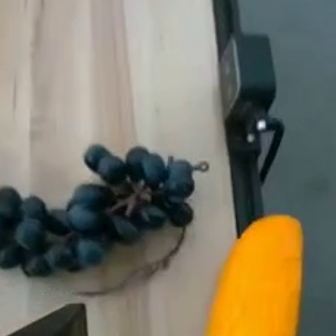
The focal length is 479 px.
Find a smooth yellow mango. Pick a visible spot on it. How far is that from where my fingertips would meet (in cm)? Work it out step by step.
Where the fingertips would meet: pixel (231, 320), depth ≈ 11.0 cm
Smooth yellow mango: pixel (255, 305), depth ≈ 27.3 cm
Ahead = object depth - fingertip depth = 27.3 - 11.0 = 16.3 cm
Right of the fingertips ≈ 2.9 cm
Down from the fingertips ≈ 2.0 cm
Total distance = sqrt(ahead^2 + right^2 + down^2) = sqrt(16.3^2 + 2.9^2 + 2.0^2) = 16.7 cm
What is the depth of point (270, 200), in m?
1.212
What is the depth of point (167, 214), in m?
0.301
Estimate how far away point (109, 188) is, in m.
0.300
